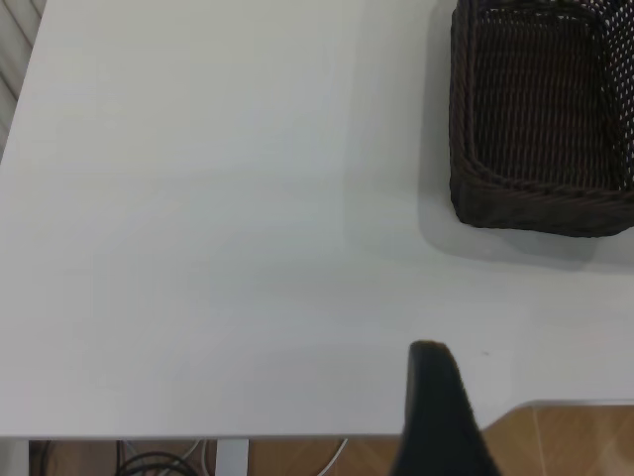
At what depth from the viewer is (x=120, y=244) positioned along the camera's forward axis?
0.511m

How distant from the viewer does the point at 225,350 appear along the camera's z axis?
1.551 ft

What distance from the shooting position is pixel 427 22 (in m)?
0.616

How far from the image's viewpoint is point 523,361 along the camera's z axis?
46.9 centimetres

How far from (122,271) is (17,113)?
0.650 ft

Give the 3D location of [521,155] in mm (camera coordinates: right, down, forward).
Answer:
(175, -80, 541)

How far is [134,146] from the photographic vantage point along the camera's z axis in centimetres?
55.3

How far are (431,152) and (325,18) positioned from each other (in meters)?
0.187

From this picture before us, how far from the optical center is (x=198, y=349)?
1.552 ft

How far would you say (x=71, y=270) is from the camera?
0.502m

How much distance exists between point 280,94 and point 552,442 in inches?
30.17

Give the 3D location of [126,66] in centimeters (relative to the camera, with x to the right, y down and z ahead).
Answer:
(-19.1, -17.2, 59.1)

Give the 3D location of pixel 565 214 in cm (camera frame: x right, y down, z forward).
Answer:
(18.4, -2.3, 46.7)

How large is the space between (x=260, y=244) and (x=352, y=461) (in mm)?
564

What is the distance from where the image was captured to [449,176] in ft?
1.773

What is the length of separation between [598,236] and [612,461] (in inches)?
25.97

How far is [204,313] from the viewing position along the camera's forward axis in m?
0.485

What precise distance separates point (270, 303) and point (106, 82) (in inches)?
10.91
